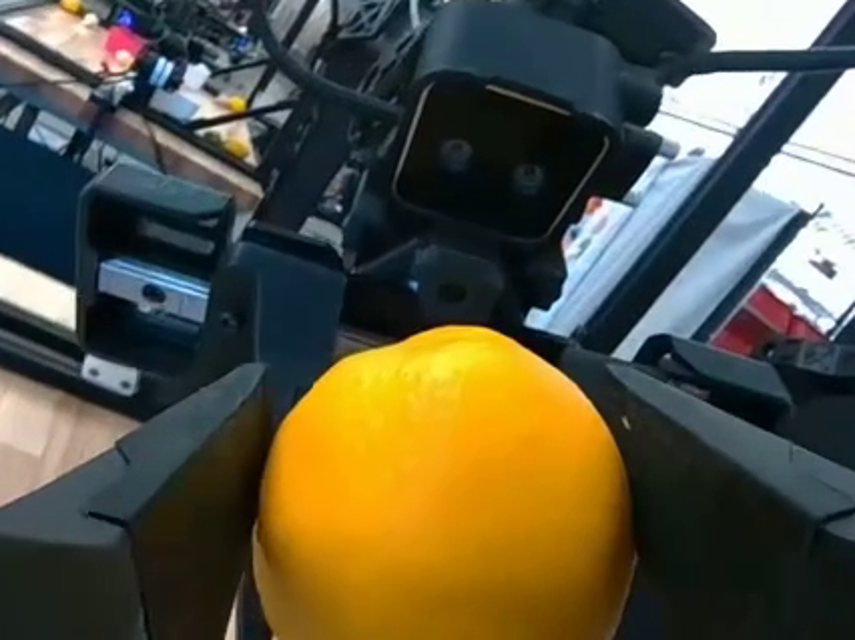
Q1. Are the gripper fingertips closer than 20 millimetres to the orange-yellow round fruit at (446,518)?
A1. No

